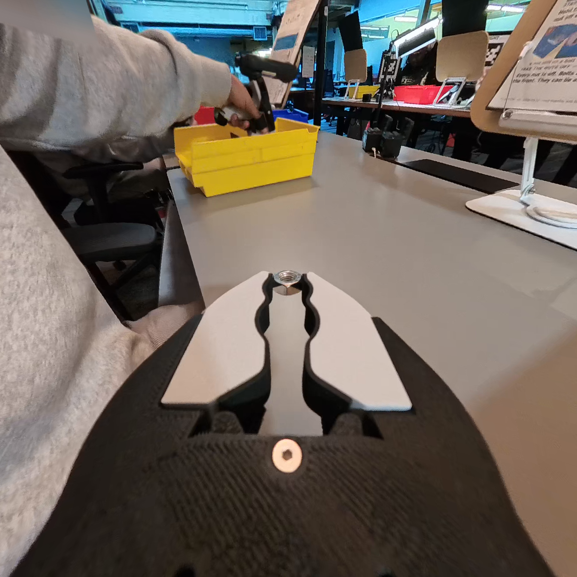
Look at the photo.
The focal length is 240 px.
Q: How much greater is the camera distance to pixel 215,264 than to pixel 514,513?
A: 28.5 cm
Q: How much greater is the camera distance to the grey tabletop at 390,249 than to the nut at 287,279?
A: 20.6 cm
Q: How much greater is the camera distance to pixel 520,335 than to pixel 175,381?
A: 15.9 cm
